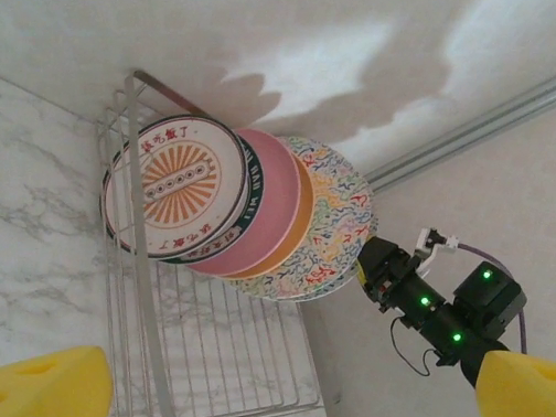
### To slip past the rimmed plate at (192, 157) without contact, should the gripper travel along the left or right part of the frame?
A) left
B) right
B) right

### If you stood in front of the camera, facing it, which way, right or left, would you turn your head to look straight at the rimmed plate at (192, 157)?
A) right
B) left
A) right

